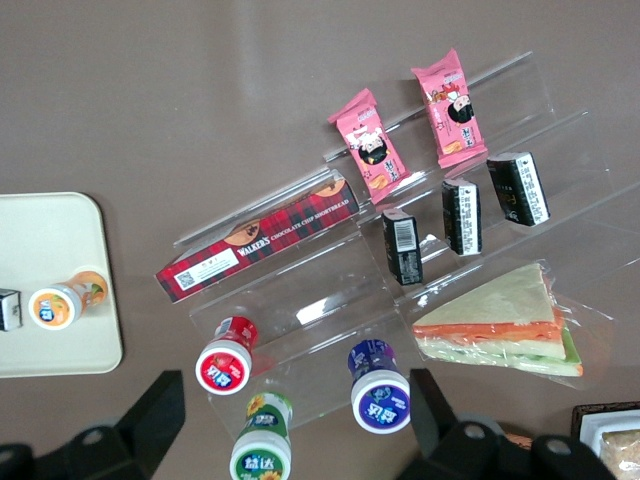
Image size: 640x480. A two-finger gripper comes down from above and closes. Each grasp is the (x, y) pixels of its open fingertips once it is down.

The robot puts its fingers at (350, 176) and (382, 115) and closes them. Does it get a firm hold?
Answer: No

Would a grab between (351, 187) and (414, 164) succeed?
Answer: No

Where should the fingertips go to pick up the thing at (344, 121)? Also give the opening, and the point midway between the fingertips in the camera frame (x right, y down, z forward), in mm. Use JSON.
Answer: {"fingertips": [[334, 145], [401, 150]], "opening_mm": 85, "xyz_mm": [54, -115, 479]}

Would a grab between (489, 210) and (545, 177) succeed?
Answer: Yes

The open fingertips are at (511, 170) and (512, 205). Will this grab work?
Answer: No

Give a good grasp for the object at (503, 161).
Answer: [[485, 196], [544, 174]]

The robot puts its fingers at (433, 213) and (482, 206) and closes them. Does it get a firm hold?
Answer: Yes

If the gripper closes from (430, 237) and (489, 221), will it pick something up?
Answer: Yes

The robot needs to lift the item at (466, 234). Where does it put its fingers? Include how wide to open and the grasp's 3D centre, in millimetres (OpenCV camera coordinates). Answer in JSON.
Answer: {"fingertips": [[428, 219], [488, 204]], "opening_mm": 68, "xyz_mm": [146, -31, 420]}

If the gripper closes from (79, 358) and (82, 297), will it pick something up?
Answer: No

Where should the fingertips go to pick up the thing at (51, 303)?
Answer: [[50, 275], [85, 323]]

